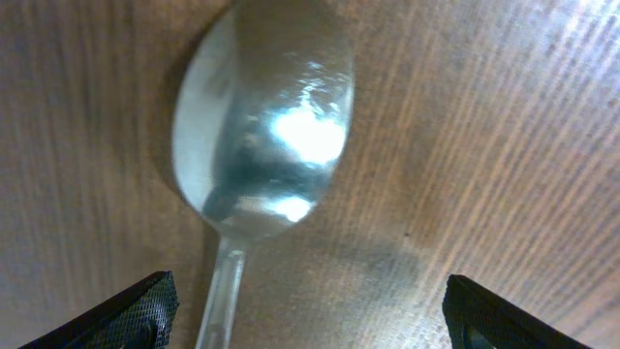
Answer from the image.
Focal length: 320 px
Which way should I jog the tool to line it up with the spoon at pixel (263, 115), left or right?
Left.
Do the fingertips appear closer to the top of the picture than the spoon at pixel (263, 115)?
No.
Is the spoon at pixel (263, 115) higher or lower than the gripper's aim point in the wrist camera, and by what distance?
Up 5.2 cm.
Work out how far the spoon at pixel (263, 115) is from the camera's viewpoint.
7.7 cm.
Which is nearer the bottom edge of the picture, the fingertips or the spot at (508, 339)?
The spot at (508, 339).
